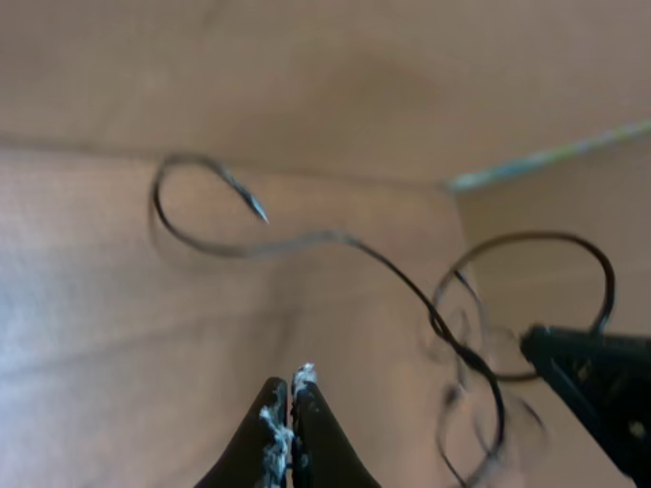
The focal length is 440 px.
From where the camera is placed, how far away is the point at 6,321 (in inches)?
11.26

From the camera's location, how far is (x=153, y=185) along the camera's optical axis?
0.397 m

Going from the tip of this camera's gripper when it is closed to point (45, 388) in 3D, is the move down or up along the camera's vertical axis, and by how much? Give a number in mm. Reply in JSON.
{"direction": "down", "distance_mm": 68}

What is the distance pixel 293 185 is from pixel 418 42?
0.258 metres

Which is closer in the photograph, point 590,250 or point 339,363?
point 339,363

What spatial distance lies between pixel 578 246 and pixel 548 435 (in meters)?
0.357

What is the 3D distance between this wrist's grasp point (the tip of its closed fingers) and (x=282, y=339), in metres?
0.388

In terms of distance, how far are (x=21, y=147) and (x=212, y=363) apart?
240 mm

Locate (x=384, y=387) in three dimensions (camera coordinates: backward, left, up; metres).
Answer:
(-0.594, -0.078, -0.191)

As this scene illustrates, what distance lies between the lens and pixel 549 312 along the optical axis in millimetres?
833

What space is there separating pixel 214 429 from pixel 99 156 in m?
0.260

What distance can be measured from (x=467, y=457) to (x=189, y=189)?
23.98 inches

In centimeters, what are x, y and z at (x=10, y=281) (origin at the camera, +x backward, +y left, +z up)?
(-29.3, 22.2, -2.6)

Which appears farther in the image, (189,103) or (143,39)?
(189,103)

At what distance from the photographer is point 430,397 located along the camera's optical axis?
2.224ft

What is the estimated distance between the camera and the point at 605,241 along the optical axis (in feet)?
2.543

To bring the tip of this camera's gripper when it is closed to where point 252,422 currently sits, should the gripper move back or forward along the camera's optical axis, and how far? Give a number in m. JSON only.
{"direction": "back", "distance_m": 0.024}

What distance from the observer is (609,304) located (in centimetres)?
77.5

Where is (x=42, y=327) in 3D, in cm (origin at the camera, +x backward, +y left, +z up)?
(-30.3, 20.4, -6.0)

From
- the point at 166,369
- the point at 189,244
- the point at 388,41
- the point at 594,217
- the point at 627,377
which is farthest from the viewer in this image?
the point at 594,217

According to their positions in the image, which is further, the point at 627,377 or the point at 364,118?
the point at 364,118

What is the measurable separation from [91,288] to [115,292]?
2.0 centimetres

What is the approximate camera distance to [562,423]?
0.826m

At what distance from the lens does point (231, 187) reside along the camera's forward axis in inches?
18.49

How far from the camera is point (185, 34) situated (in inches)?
9.92

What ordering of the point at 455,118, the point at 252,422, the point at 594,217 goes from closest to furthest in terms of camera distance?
1. the point at 252,422
2. the point at 455,118
3. the point at 594,217

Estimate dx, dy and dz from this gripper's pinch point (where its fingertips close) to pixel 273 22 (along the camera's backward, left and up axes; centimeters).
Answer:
(-16.6, 2.4, 16.6)
